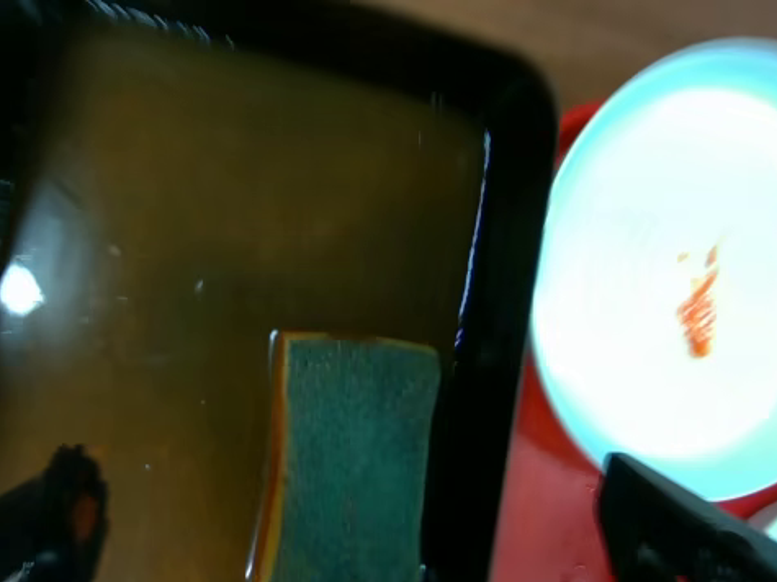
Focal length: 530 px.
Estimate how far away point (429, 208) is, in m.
0.216
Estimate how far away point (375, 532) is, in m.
0.182
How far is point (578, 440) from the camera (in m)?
0.208
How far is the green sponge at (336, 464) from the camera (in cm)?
18.5
